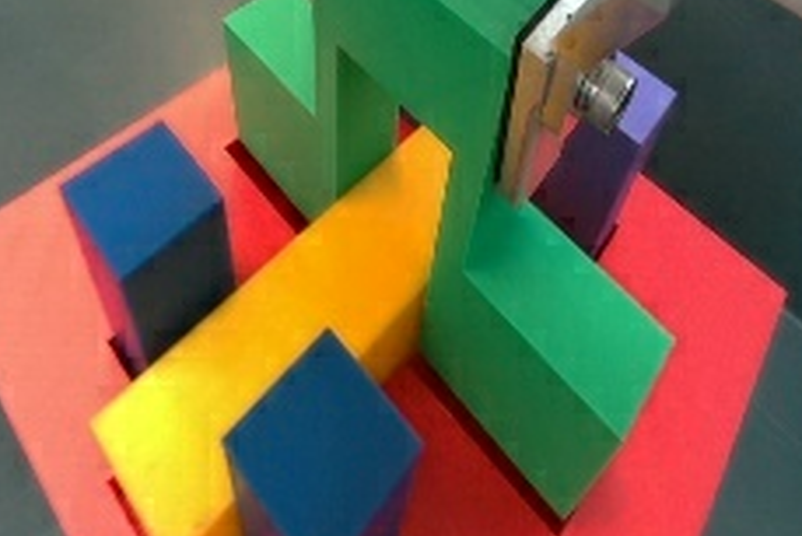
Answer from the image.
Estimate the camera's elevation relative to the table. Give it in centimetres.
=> 22.0
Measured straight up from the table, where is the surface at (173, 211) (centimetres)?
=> 10.9
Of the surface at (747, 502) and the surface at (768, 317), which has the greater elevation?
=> surface at (768, 317)
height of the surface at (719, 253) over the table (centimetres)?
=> 5.5
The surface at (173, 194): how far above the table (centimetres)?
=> 10.9
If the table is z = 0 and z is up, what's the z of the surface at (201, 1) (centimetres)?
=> 0.0
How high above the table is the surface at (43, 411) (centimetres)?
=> 5.4
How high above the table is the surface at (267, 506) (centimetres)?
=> 11.0
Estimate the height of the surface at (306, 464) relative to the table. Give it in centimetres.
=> 11.0
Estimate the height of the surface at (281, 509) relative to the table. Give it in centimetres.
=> 11.0
